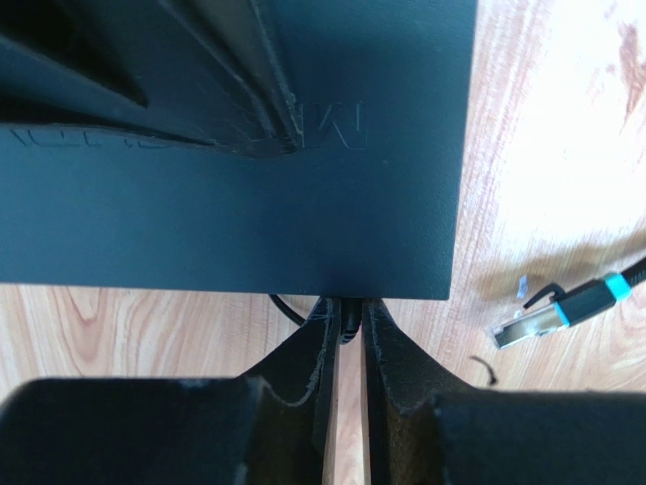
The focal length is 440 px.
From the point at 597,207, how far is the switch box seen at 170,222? 128 millimetres.
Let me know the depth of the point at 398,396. 66 millimetres.
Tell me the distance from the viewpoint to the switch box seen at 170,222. 122 millimetres.
